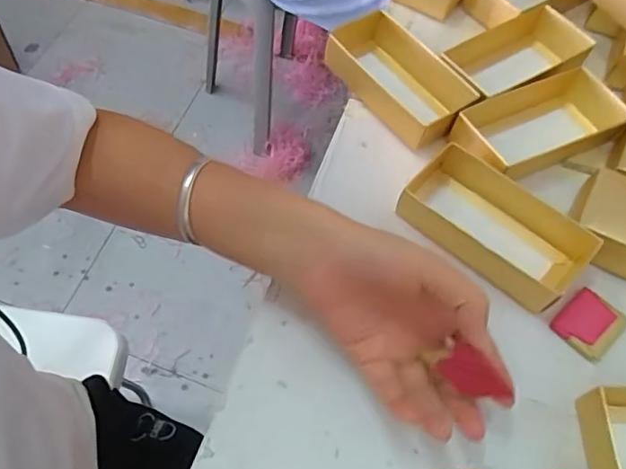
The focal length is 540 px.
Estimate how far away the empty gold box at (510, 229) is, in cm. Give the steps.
Edge pixels: (415, 175), (573, 287)
Actual span ≈ 12.9 cm
Span in pixels = √((573 - 415)² + (287 - 175)²) = 194 px
Distance from the camera = focal length × actual span / span in pixels = 540 × 12.9 / 194 = 35.9 cm
